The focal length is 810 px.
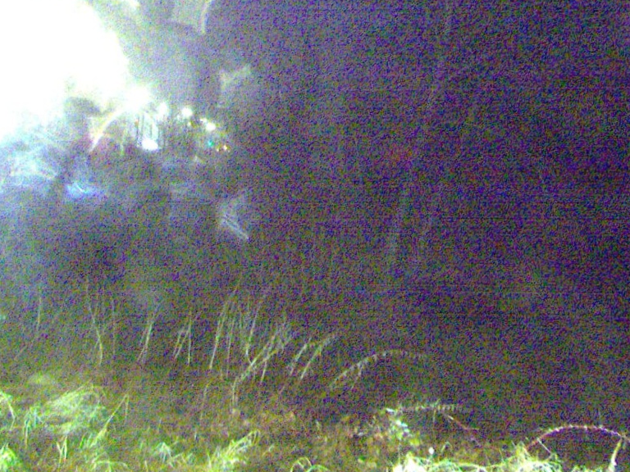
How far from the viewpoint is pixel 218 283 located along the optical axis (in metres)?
30.9

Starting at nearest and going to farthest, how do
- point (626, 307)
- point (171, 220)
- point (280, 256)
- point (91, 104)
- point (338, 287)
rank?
point (280, 256)
point (338, 287)
point (171, 220)
point (91, 104)
point (626, 307)

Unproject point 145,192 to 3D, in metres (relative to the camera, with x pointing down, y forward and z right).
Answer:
(-1.77, 33.51, -7.14)

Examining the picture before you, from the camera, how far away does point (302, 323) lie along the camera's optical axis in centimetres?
2437

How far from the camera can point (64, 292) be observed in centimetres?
2338

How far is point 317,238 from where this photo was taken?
24.4 m

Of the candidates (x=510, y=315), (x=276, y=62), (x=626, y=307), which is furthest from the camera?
(x=276, y=62)

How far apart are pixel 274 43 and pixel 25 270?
54.8 m

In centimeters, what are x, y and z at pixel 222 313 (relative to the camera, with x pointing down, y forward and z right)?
(225, 2461, -283)

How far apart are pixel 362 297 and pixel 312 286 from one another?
164 cm

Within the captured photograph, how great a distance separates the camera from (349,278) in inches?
966

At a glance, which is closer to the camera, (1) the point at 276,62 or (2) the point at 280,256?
(2) the point at 280,256

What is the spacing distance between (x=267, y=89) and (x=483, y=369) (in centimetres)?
5613

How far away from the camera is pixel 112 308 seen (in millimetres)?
23237

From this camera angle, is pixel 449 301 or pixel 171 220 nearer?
pixel 449 301

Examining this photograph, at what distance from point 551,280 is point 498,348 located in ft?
21.8

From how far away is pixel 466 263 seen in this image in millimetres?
29505

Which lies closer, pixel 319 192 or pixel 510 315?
pixel 319 192

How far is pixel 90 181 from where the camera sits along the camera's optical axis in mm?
30956

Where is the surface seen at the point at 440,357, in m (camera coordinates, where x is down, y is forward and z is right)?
(3.07, 22.41, 3.21)

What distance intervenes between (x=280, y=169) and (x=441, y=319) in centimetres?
677

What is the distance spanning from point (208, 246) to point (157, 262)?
91.7 inches

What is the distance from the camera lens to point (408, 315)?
26.4 m
